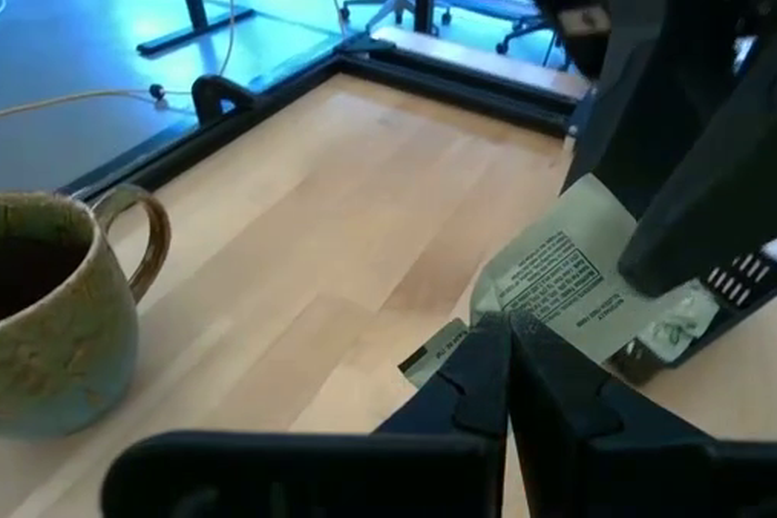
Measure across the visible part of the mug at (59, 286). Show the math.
Actual size ≈ 12.6 cm
Edge pixels: (59, 195), (59, 434)
Size in pixels = 434 - 195 = 239 px
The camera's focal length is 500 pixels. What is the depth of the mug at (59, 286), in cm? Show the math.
Depth = focal length * actual size / size in pixels = 500 * 12.6 / 239 = 26.4 cm
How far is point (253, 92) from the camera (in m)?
0.538
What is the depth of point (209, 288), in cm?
36.8
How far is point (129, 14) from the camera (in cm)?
302.6
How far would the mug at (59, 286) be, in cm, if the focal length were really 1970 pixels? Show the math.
Depth = focal length * actual size / size in pixels = 1970 * 12.6 / 239 = 103.9 cm
